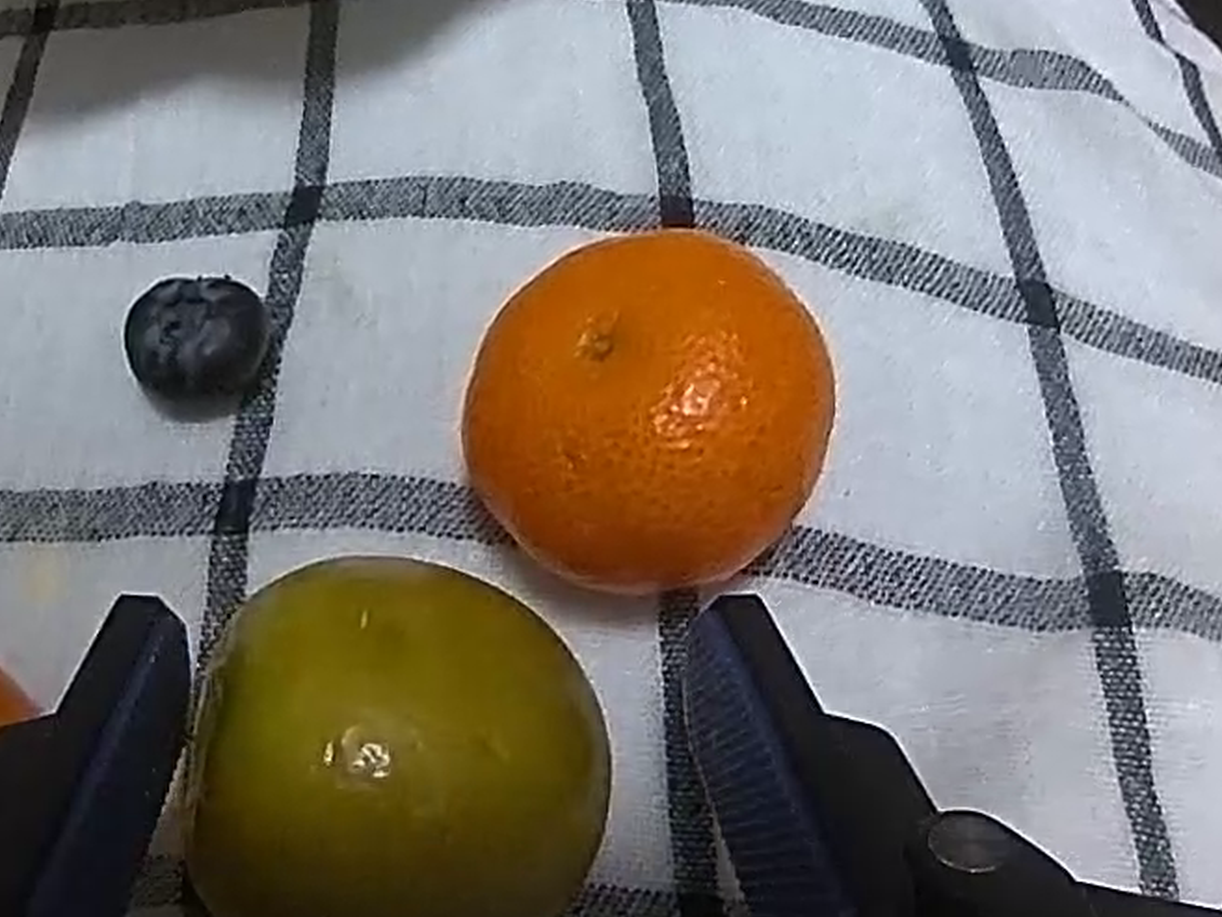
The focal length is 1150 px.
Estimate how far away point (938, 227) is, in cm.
17.4
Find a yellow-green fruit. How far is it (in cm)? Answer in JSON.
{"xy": [395, 787], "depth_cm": 9.5}
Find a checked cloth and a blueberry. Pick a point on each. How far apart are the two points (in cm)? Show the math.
Checked cloth: pixel (1118, 527), depth ≈ 13.8 cm
Blueberry: pixel (198, 343), depth ≈ 16.1 cm
Difference in the image plane ≈ 13.2 cm
Depth difference = 16.1 - 13.8 = 2.3 cm
Total distance = √(difference in the image plane² + depth difference²) = √(13.2² + 2.3²) = 13.4 cm
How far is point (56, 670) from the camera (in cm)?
14.7
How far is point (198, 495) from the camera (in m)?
0.161
